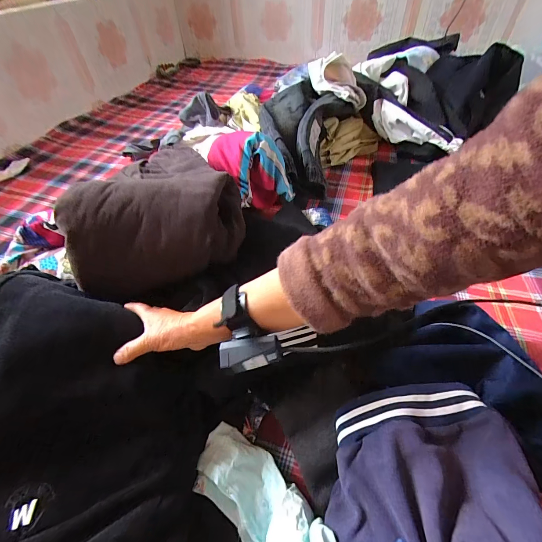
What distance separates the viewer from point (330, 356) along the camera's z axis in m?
0.477

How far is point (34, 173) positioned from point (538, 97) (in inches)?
52.49

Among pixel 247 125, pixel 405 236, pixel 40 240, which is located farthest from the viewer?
pixel 247 125

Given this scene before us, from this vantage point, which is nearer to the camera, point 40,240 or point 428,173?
point 428,173

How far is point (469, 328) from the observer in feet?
1.584

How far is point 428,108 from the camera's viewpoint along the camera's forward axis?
0.939 metres

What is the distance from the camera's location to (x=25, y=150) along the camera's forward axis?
1102 millimetres

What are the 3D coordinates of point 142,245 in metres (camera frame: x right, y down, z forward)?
(-0.198, -0.039, 0.450)

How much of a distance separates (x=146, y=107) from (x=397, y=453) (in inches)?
64.96

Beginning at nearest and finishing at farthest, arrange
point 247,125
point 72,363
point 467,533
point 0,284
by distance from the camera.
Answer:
point 467,533, point 72,363, point 0,284, point 247,125

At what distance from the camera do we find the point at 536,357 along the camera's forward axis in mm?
510

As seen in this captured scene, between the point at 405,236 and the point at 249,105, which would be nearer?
the point at 405,236

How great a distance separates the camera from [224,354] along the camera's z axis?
0.332 metres

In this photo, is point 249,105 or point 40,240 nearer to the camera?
point 40,240

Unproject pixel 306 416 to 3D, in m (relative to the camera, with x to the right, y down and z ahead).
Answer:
(0.054, 0.221, 0.443)

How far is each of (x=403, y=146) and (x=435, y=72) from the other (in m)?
0.374

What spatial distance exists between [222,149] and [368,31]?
143.5 cm

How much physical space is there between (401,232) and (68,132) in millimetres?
1470

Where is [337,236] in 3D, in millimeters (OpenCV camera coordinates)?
(66, -35, 293)

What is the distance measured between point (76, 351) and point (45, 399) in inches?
2.35

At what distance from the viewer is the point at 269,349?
324mm

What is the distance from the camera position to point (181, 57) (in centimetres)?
176.0

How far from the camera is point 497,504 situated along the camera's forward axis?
28.0cm
